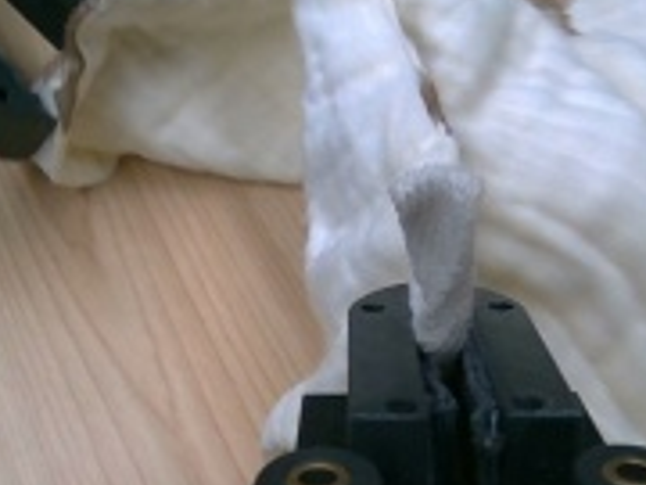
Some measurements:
lens-to-point at (x=77, y=156) distance - 0.190 metres.
nearer of the cloth seen at (x=608, y=170) and the point at (x=141, y=256) - The cloth seen at (x=608, y=170).
closest between the point at (x=195, y=220) and the point at (x=80, y=454) - The point at (x=80, y=454).
distance the point at (x=141, y=256) to the cloth seen at (x=608, y=170) - 0.105 metres.
the point at (x=5, y=458) distance from viewpoint - 0.157 metres.
